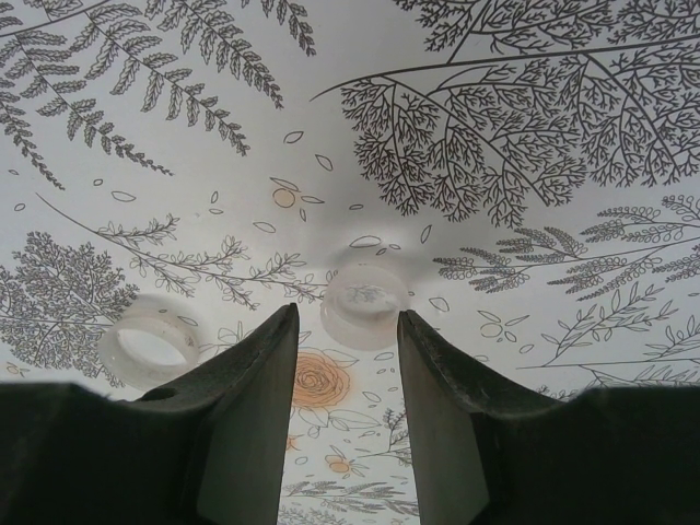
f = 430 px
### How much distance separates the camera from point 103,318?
19 cm

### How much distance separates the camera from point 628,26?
11 cm

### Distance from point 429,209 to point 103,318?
15 cm

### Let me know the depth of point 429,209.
14 cm

